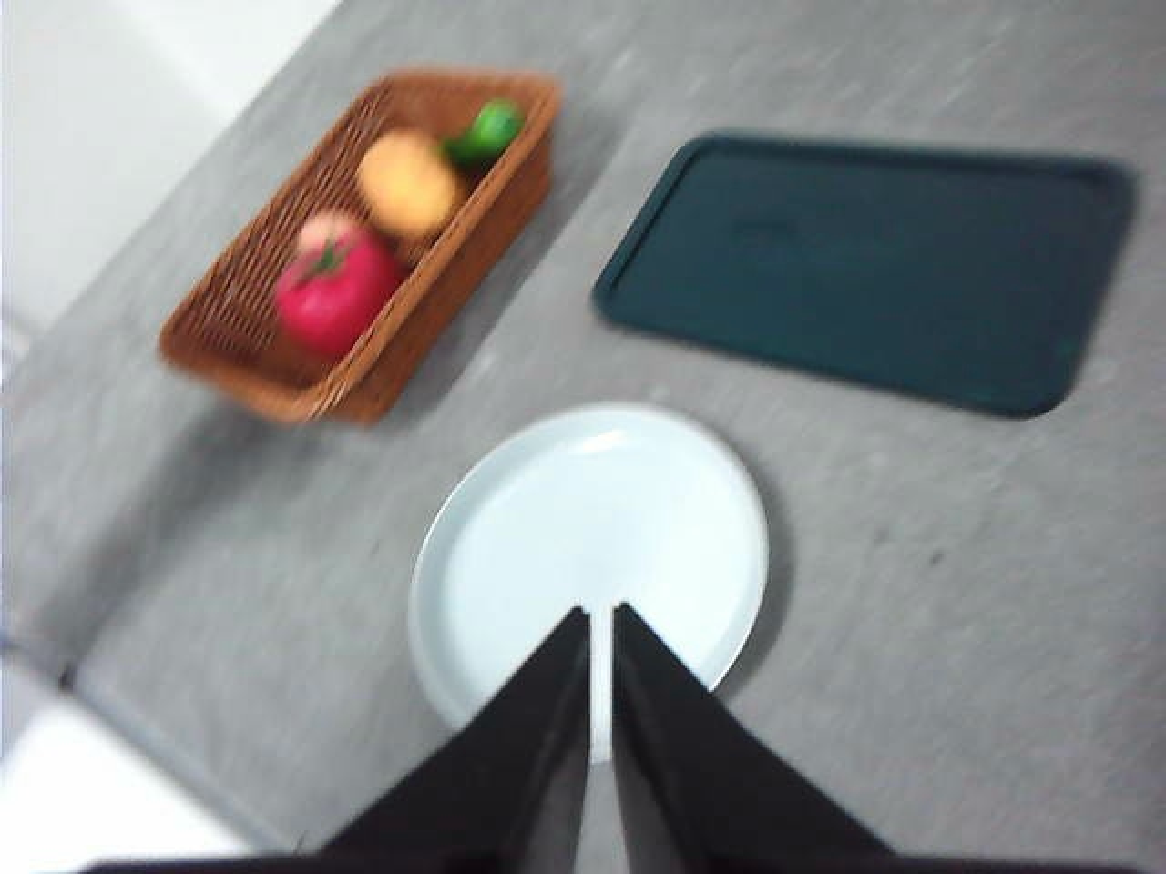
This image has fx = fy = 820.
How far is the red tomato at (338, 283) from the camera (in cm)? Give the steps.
Actual span ≈ 8.0 cm
Edges: (295, 336), (375, 239)
Span in pixels = √((375 - 295)² + (336 - 239)²) = 126 px
Depth = focal length · actual span / span in pixels = 820 · 8.0 / 126 = 52.1 cm
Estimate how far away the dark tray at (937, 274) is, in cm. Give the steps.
Actual span ≈ 26.3 cm
Edges: (649, 197), (1099, 297)
Span in pixels = √((1099 - 649)² + (297 - 197)²) = 461 px
Depth = focal length · actual span / span in pixels = 820 · 26.3 / 461 = 46.8 cm
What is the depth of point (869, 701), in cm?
33.9
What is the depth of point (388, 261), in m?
0.533
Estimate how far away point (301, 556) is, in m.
0.495
